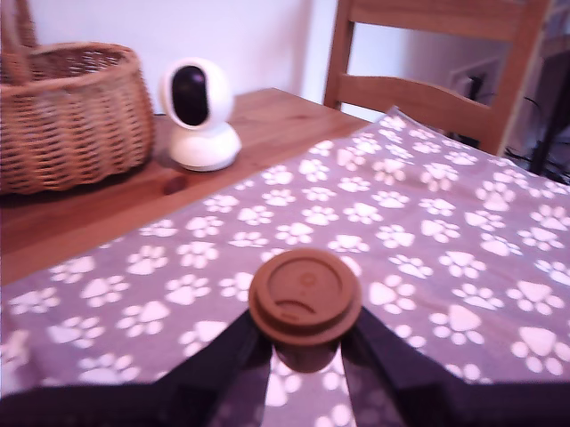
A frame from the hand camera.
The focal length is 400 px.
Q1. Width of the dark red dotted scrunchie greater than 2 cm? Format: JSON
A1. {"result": null}

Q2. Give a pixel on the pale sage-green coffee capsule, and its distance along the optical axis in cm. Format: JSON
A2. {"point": null, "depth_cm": null}

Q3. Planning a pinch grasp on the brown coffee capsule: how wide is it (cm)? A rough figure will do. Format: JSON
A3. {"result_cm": 3}

